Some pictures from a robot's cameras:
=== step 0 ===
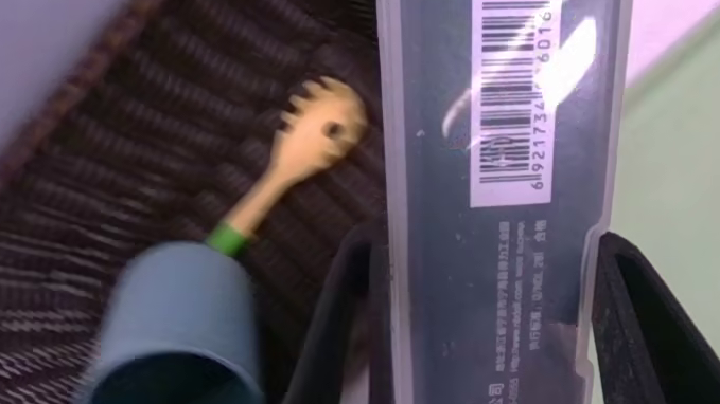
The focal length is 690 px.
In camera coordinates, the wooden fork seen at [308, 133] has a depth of 37.3 centimetres.
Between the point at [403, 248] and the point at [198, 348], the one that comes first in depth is the point at [403, 248].
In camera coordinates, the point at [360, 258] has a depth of 12.9 centimetres.
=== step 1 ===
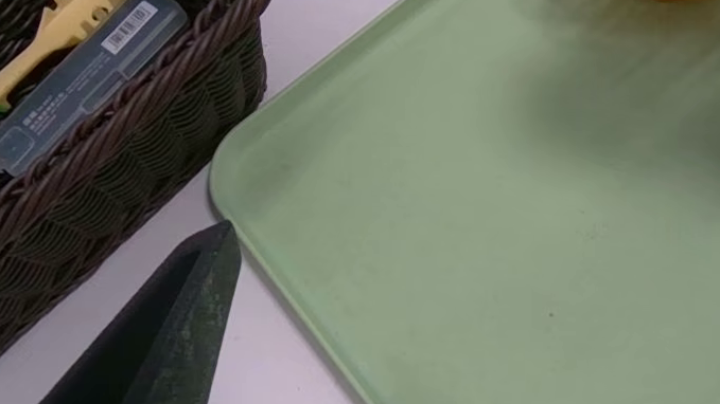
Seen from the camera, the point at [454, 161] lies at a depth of 34.4 centimetres.
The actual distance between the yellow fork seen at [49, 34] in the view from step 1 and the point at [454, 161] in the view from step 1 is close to 24.1 centimetres.
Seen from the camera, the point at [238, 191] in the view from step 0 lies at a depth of 41.0 centimetres.
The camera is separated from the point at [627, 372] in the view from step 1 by 27.8 centimetres.
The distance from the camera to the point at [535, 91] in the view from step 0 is 12.1 centimetres.
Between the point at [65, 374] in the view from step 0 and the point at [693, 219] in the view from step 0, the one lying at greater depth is the point at [65, 374] in the view from step 0.
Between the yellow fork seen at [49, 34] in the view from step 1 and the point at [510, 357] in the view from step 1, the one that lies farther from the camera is the yellow fork seen at [49, 34] in the view from step 1.
